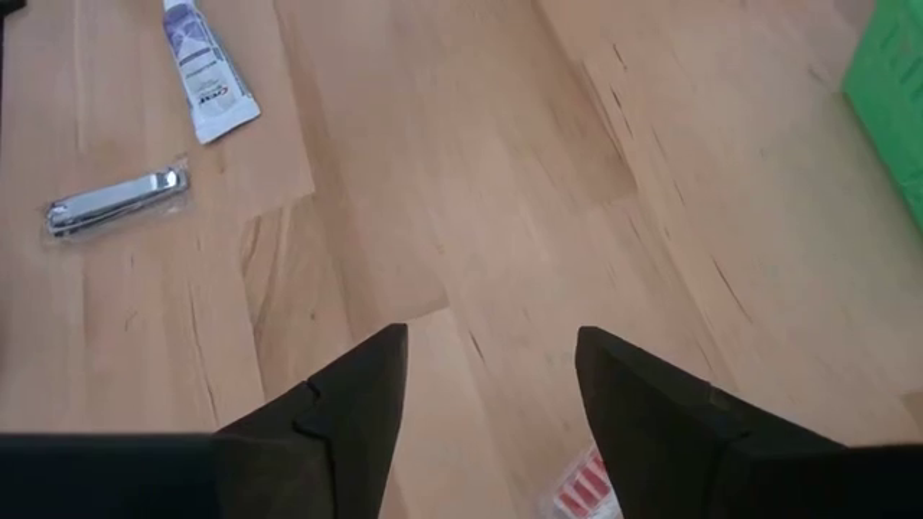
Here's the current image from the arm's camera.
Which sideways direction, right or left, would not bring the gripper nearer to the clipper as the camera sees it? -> right
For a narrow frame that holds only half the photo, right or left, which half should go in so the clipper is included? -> left
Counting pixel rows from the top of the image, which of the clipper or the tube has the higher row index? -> the clipper
